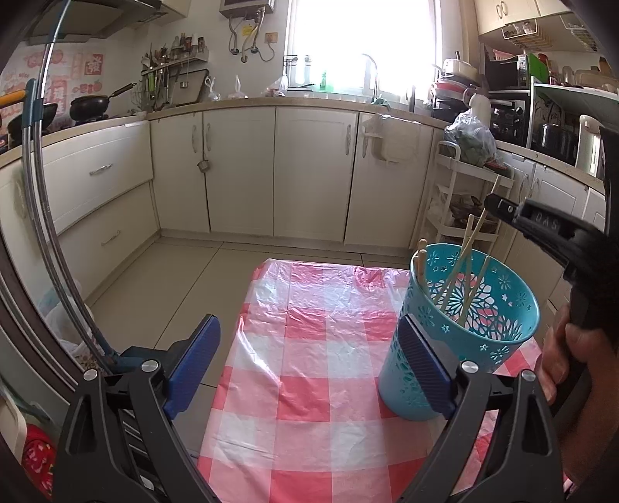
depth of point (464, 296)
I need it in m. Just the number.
0.203
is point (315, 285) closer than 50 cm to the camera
Yes
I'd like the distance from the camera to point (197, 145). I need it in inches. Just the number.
39.6
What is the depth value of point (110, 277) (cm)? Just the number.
88.0
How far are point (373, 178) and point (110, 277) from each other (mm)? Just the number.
1375
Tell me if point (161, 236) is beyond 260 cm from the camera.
No
